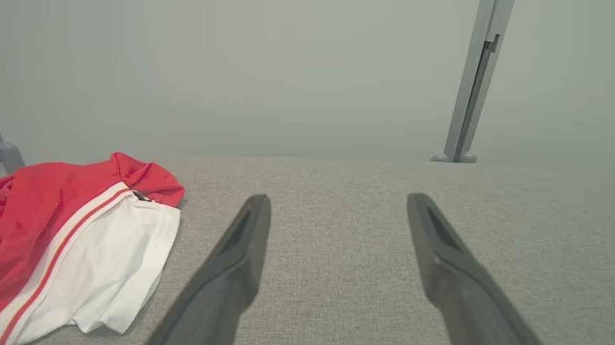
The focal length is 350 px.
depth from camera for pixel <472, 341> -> 6.0 centimetres
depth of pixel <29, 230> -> 26.4 centimetres
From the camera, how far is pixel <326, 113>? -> 73.8 centimetres
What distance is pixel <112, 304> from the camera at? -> 24.3 centimetres
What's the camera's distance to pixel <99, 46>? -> 69.2 centimetres
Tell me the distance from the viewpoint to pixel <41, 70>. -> 72.0 centimetres
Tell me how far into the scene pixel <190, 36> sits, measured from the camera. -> 67.5 centimetres
